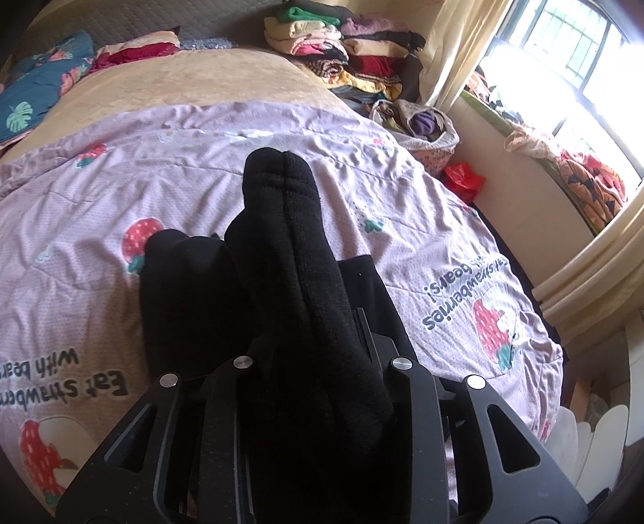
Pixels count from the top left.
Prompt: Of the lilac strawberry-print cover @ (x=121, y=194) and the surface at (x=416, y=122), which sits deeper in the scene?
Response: The surface at (x=416, y=122)

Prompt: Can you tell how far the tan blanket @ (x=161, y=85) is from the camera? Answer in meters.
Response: 0.504m

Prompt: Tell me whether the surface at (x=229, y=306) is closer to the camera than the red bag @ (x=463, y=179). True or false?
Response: True

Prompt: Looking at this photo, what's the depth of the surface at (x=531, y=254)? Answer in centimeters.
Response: 112.4cm

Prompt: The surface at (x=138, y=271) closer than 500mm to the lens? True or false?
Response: True

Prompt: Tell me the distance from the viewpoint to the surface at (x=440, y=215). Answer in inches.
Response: 15.6in

